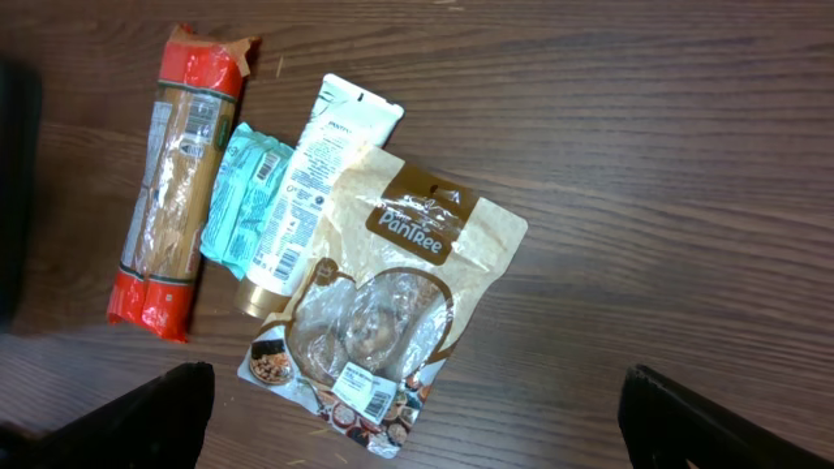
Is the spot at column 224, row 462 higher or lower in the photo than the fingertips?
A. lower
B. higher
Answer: A. lower
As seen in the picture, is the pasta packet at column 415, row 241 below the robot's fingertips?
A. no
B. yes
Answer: A. no
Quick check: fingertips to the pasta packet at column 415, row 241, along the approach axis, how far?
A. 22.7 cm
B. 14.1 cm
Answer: A. 22.7 cm
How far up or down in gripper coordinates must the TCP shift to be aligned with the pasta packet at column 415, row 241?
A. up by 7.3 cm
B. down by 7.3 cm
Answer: B. down by 7.3 cm
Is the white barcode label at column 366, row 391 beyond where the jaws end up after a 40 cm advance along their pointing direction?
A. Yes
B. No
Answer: B. No
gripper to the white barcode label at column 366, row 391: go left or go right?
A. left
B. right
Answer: A. left
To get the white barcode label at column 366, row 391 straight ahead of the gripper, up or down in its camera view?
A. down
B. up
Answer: A. down
